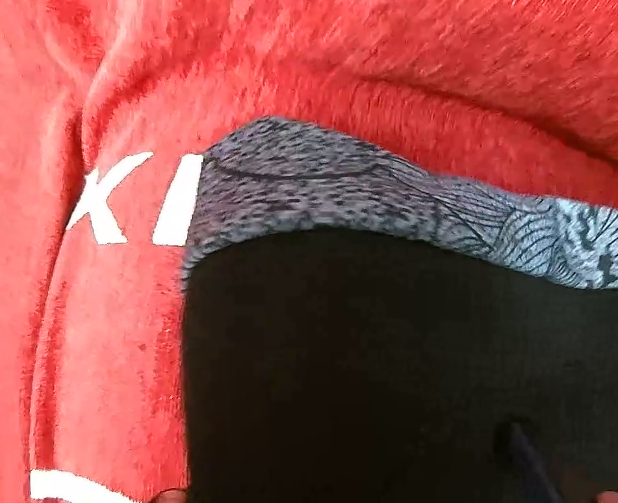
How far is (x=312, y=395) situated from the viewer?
0.098 m

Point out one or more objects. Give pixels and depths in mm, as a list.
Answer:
- red blanket (323, 33): 164 mm

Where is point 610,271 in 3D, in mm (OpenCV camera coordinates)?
(128, 4, 138)

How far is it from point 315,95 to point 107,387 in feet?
0.584

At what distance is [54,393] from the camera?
151 millimetres

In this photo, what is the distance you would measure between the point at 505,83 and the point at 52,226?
0.240m

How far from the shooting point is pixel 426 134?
0.721 ft

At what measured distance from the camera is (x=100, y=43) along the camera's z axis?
17.6cm

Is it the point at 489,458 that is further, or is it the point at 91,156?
the point at 91,156

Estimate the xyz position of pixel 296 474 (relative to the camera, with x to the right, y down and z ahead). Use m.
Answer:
(-0.005, 0.053, 0.087)

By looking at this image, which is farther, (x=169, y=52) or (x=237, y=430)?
(x=169, y=52)

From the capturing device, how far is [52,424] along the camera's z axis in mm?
146

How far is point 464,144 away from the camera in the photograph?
0.733ft

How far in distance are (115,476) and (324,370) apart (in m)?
0.111

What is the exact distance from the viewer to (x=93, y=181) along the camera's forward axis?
194 mm

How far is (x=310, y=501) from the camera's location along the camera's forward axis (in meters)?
0.084

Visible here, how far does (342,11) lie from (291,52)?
1.55 inches

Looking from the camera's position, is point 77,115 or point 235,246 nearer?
point 235,246
